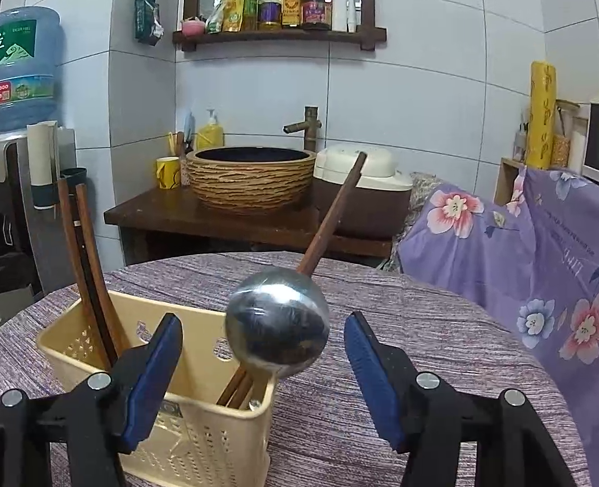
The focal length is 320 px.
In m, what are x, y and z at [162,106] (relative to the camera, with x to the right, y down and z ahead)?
(-0.491, -0.504, 1.020)

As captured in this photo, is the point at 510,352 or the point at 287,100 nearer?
the point at 510,352

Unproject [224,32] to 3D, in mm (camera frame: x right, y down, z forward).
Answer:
(-238, -720, 899)

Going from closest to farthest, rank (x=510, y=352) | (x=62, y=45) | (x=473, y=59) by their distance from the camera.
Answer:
(x=510, y=352) < (x=62, y=45) < (x=473, y=59)

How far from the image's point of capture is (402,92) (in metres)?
0.995

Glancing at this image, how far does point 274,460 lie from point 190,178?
743 millimetres

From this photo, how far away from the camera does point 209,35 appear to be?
2.987 feet

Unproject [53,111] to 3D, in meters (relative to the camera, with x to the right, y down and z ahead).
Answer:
(-0.753, -0.412, 0.714)

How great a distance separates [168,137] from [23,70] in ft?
2.052

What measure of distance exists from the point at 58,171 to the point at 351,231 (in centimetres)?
77.2

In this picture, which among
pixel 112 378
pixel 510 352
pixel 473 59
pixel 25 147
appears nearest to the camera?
pixel 112 378

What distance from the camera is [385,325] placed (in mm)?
425

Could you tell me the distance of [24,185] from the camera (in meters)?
0.610

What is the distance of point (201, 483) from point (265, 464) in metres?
0.058

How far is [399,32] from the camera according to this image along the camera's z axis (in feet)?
2.976

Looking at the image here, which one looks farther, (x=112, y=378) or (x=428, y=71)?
(x=428, y=71)

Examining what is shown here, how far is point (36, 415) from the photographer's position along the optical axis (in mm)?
54

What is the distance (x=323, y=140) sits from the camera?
110.2 cm

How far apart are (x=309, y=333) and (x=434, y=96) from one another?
3.674 ft

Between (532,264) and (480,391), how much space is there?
1.922ft

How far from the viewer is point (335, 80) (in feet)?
3.316

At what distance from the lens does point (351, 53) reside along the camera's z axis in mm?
965

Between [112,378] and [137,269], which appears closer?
[112,378]
